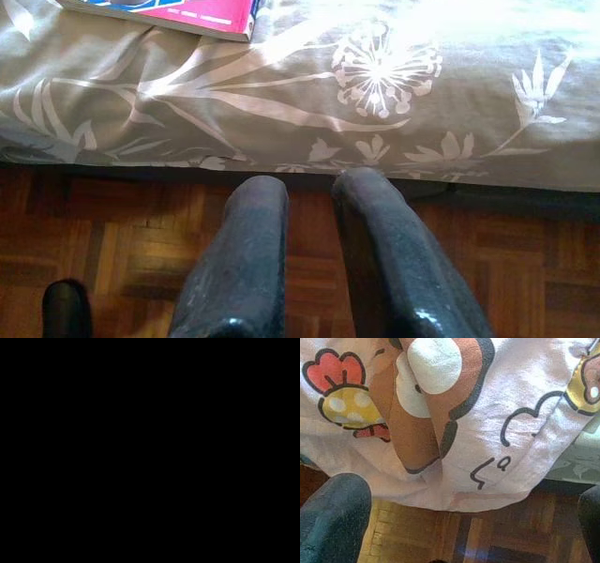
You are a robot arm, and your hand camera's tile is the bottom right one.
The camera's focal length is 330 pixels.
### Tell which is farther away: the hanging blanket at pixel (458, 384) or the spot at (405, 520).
the spot at (405, 520)

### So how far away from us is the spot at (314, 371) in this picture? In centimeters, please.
29.1 cm

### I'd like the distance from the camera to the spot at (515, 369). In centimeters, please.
24.9 cm

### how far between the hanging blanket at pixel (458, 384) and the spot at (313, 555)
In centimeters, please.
19.0 cm

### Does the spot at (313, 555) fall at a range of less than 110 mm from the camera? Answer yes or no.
yes

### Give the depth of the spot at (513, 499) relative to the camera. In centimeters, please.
32.0 cm

